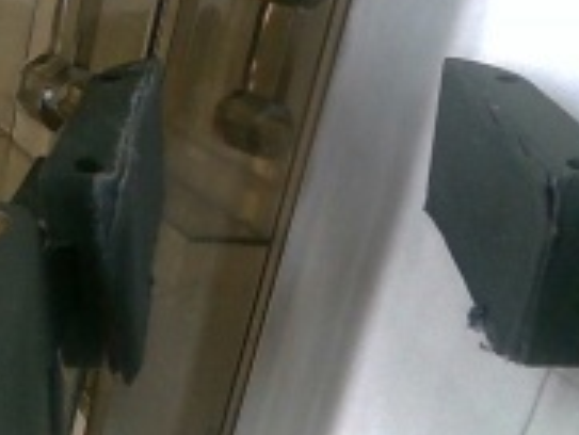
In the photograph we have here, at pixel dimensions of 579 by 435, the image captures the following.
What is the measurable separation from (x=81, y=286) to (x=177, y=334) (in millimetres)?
56

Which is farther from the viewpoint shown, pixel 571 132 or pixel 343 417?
pixel 343 417

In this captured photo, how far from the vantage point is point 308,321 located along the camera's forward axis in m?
0.133

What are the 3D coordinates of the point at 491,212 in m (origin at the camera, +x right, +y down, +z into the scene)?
(0.023, -0.001, 0.083)

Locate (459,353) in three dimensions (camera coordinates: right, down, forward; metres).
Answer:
(0.025, 0.020, 0.107)

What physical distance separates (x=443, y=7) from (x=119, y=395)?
0.088 m

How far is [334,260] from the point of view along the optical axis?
128 mm

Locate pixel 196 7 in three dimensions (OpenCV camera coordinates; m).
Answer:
(-0.015, -0.033, 0.108)

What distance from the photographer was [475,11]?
105 millimetres

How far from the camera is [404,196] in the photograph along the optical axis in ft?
0.380

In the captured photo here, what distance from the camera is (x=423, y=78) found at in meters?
0.113

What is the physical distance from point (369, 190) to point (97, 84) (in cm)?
5.1

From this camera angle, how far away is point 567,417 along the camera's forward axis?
9.3 cm

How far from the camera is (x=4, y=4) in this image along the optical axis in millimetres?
92

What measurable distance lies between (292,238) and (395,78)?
0.125ft

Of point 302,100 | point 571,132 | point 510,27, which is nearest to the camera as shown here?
point 571,132

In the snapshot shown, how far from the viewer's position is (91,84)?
0.310ft

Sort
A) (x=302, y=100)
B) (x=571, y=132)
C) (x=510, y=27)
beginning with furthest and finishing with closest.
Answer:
(x=302, y=100), (x=510, y=27), (x=571, y=132)

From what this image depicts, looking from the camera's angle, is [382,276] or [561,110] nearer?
[561,110]

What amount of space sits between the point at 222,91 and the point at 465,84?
4.3 cm

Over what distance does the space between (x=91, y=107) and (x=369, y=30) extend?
0.057 metres

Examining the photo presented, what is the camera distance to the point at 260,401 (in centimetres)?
14.3

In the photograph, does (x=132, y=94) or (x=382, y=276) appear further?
(x=382, y=276)
